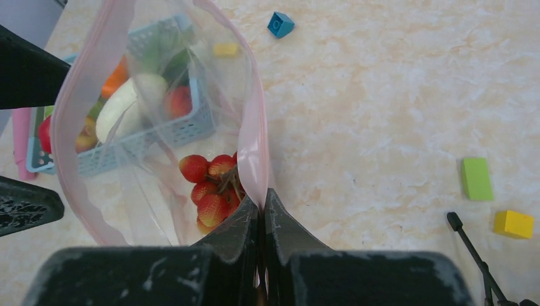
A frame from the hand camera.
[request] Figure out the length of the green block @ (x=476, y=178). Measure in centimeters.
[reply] 5.5 centimetres
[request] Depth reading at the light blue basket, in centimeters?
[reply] 42.0 centimetres
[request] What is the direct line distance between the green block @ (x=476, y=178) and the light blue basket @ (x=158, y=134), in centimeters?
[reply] 43.9 centimetres
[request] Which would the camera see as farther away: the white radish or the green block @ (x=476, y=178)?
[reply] the white radish
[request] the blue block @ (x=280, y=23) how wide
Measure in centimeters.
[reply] 4.0 centimetres
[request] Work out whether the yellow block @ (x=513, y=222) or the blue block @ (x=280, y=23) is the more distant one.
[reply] the blue block
